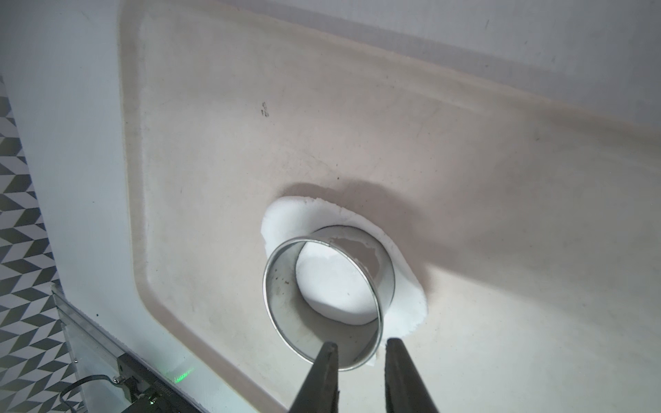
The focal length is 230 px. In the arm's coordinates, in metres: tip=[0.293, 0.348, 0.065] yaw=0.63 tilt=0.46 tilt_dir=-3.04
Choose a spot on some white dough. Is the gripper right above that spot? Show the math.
White dough: pixel (336, 291)
Where the gripper would land: (371, 304)
Gap right in the image ≈ -0.027 m
Gap up in the image ≈ -0.006 m (measured in the arm's xy plane; from this camera angle, the point appears above the landing spot)
Image right, in the arm's axes = (cos(yaw), sin(yaw)) = (cos(0.63), sin(0.63)) = (0.808, 0.589)
Image up, in the arm's axes = (-sin(yaw), cos(yaw)) = (-0.589, 0.808)
Move = gap right * image right + gap up * image up = -0.027 * (0.808, 0.589) + (-0.006) * (-0.589, 0.808) = (-0.018, -0.021) m
New position = tip + move = (0.293, 0.348) + (-0.018, -0.021) = (0.275, 0.327) m
Distance to move = sqrt((-0.018)^2 + (-0.021)^2) = 0.028 m
Lined up (within 0.02 m)? 0.028 >= 0.02, so no
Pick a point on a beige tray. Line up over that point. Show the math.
Beige tray: pixel (510, 188)
Where the gripper would land: (371, 304)
Gap right in the image ≈ 0.055 m
Gap up in the image ≈ 0.059 m
Image right, in the arm's axes = (cos(yaw), sin(yaw)) = (cos(0.63), sin(0.63)) = (0.808, 0.589)
Image up, in the arm's axes = (-sin(yaw), cos(yaw)) = (-0.589, 0.808)
Move = gap right * image right + gap up * image up = 0.055 * (0.808, 0.589) + 0.059 * (-0.589, 0.808) = (0.010, 0.080) m
New position = tip + move = (0.293, 0.348) + (0.010, 0.080) = (0.303, 0.428) m
Distance to move = sqrt(0.010^2 + 0.080^2) = 0.081 m
Already lined up (within 0.02 m)? 0.081 >= 0.02, so no
